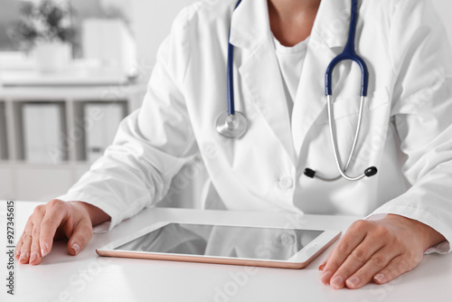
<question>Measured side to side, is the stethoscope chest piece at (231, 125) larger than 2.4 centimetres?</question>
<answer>Yes</answer>
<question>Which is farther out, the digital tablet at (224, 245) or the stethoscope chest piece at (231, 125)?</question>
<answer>The stethoscope chest piece lies farther out.</answer>
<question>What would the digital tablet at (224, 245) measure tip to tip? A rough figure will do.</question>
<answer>27 centimetres, roughly.</answer>
